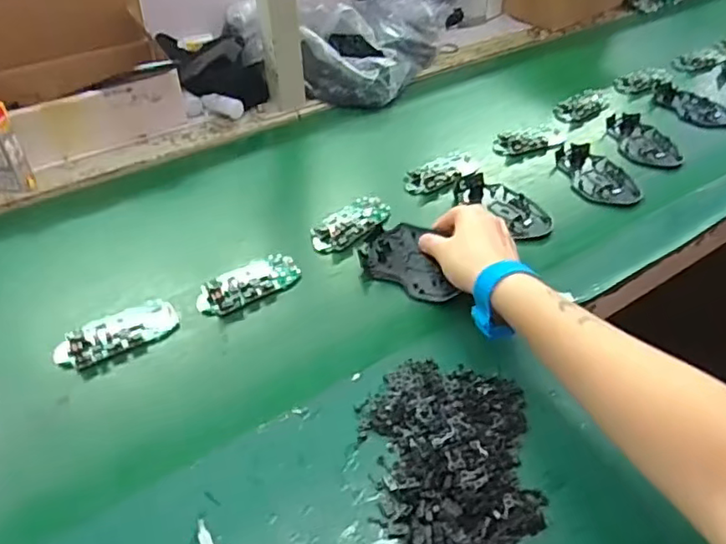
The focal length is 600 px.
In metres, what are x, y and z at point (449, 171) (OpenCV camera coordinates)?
(0.103, -0.119, 0.705)

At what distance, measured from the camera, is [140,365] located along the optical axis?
1.674 feet

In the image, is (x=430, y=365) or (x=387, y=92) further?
(x=387, y=92)

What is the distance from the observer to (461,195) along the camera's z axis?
0.684 metres

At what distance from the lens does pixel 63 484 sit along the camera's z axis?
426 mm

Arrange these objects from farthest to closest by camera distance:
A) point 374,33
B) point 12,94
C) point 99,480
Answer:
point 374,33, point 12,94, point 99,480

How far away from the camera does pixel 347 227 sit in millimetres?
625

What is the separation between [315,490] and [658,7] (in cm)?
115.6

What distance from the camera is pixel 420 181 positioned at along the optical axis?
688 mm

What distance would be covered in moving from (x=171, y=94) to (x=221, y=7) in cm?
26.8

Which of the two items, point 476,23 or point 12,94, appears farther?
point 476,23

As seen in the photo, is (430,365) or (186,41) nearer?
(430,365)

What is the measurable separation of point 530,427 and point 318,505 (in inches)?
6.76

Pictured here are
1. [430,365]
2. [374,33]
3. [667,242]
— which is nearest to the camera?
[430,365]

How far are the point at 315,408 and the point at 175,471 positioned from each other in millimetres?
110

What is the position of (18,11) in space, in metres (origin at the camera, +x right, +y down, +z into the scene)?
(-0.395, -0.300, 0.710)

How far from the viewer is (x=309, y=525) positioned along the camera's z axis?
15.82 inches

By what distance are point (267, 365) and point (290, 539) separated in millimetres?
149

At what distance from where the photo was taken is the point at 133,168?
0.734 metres

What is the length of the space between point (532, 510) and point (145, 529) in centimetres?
26.2

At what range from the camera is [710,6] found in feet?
4.127

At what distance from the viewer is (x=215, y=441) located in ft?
1.460

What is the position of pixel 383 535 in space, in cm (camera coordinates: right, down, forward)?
(1.4, 17.5, 39.5)
